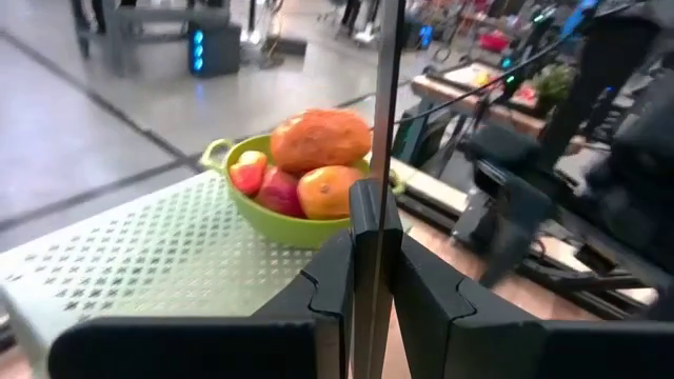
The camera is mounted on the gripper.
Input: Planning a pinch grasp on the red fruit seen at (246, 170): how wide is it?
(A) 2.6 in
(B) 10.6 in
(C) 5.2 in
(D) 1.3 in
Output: D
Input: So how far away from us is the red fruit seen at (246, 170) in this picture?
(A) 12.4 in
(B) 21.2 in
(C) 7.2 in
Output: A
